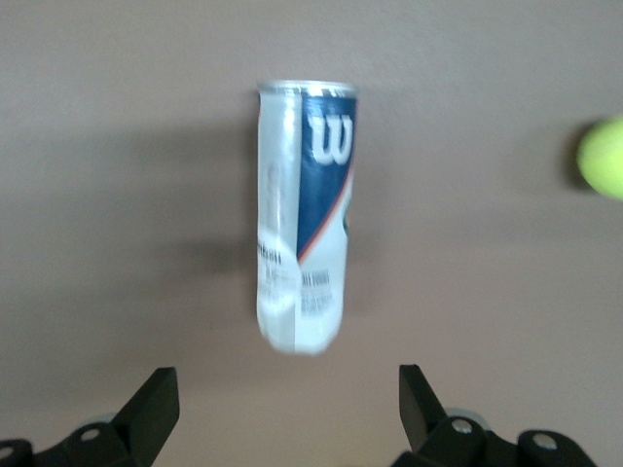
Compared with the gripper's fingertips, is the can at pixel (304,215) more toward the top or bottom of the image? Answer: The can at pixel (304,215) is nearer the top of the image than the gripper's fingertips.
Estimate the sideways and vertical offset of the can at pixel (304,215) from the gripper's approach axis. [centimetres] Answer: It's 0.5 cm right and 6.2 cm up in the gripper's frame.
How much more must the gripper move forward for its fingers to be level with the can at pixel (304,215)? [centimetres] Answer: Around 10.4 cm forward.
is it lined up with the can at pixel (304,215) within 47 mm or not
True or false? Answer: False
